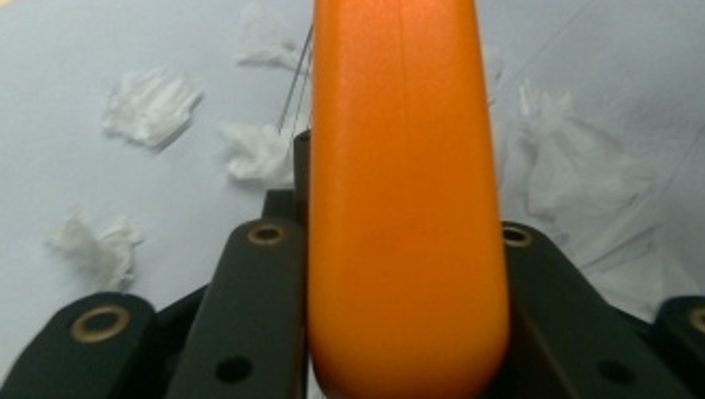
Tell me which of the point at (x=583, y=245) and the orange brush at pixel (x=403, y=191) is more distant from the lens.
The point at (x=583, y=245).
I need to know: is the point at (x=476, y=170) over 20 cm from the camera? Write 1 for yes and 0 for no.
0
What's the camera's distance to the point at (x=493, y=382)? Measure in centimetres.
7.2 cm.
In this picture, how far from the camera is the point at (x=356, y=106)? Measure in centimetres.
7.4 cm.
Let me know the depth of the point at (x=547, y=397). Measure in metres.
0.057 m.
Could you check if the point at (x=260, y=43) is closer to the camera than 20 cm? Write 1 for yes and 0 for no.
0
